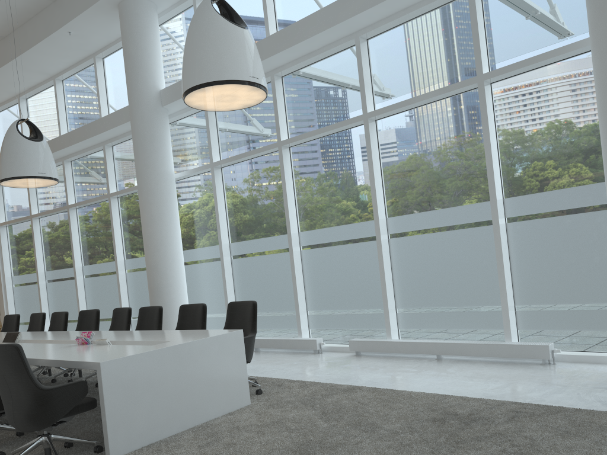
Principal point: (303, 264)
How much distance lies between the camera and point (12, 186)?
8.68 metres

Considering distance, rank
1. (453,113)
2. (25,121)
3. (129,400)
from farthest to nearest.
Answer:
(25,121), (453,113), (129,400)

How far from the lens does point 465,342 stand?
237 inches

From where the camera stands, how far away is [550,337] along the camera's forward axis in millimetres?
5721

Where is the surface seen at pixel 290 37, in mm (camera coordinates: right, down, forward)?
(-175, -3106, 7213)

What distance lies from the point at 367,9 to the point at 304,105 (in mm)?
1808

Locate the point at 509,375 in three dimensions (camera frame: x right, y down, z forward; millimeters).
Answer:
(2017, 1098, 5148)

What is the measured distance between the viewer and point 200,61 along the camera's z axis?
504 centimetres

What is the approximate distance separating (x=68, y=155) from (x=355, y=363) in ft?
28.5

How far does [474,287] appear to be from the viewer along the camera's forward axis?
6275 mm

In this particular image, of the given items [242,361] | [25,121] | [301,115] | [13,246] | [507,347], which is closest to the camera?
[242,361]

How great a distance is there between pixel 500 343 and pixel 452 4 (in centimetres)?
399

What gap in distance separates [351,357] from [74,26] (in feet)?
26.2

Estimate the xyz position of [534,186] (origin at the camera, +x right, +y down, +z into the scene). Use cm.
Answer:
(251, -84, 573)

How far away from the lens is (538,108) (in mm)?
5635

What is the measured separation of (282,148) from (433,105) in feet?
8.05

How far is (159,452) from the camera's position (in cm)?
395

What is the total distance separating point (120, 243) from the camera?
11046mm

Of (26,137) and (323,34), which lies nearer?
(323,34)

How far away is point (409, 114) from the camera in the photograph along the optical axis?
22.0 feet

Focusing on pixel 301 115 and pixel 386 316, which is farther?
pixel 301 115

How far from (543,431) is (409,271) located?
3.50m

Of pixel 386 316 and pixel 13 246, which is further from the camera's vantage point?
pixel 13 246
